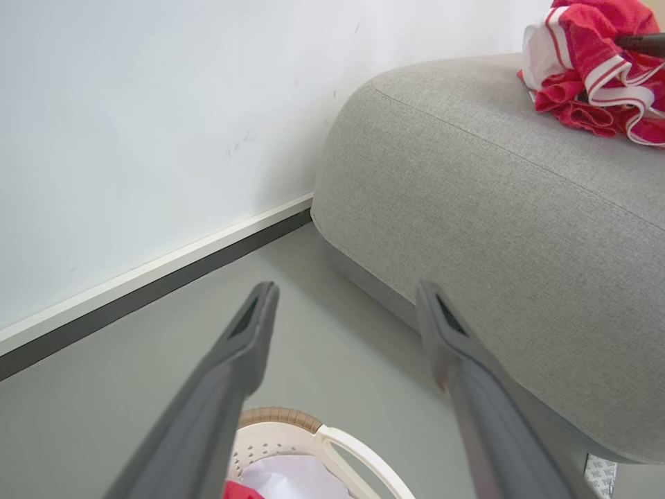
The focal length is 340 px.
lens-to-sofa @ (518,229) distance (centimeters) ... 33.0
